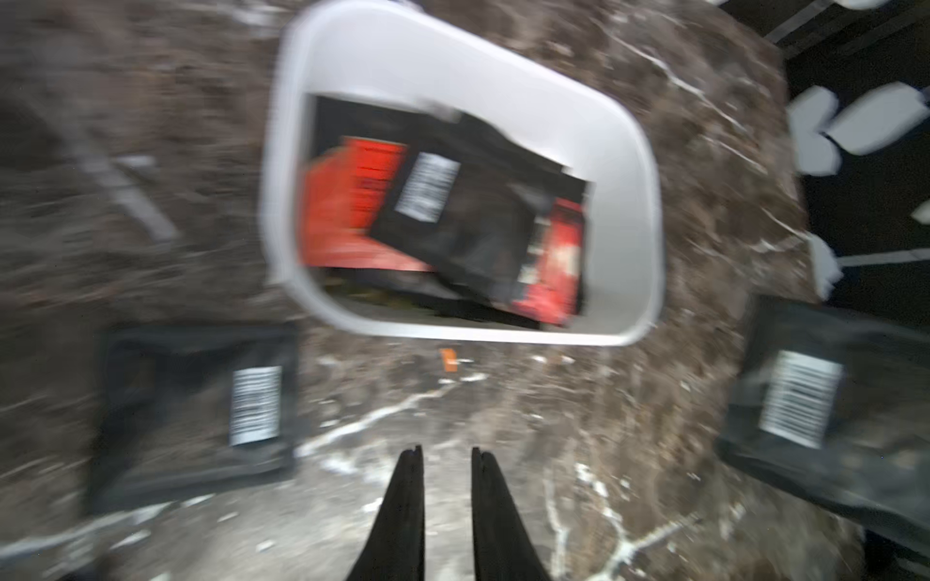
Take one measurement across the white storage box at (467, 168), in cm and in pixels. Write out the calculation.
Real size ≈ 17.5 cm
Edges: (456, 339), (476, 36)
Apparent size = √((476 - 456)² + (339 - 36)²) = 304 px
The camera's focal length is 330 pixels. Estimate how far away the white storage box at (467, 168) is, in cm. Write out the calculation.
Distance from the camera = focal length · real size / apparent size = 330 · 17.5 / 304 = 19.0 cm
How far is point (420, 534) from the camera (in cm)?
6.9
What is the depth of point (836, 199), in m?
0.509
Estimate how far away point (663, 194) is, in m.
0.352
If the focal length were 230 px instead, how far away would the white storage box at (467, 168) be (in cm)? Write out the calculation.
Distance from the camera = focal length · real size / apparent size = 230 · 17.5 / 304 = 13.2 cm
